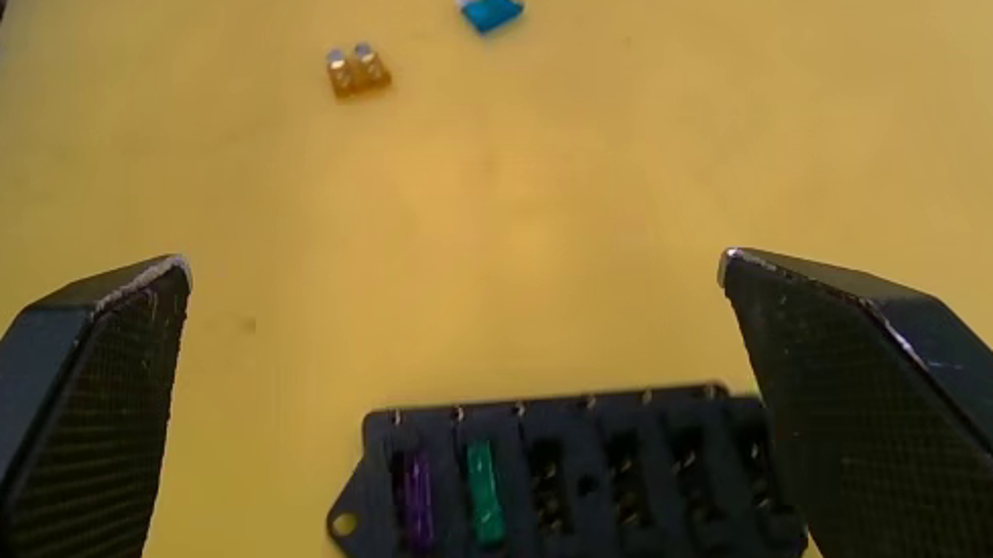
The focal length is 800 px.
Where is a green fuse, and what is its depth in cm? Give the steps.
Position in the image: (486, 494)
Edges: (476, 441), (491, 547)
Span in the image = √((491 - 476)² + (547 - 441)²) = 107 px
True span ≈ 2.2 cm
Distance from the camera = focal length × true span / span in the image = 800 × 2.2 / 107 = 16.4 cm
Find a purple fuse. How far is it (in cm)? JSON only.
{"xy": [415, 502], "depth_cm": 16.9}
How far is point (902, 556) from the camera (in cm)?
6.9
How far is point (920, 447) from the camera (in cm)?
6.6
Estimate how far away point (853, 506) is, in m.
0.08
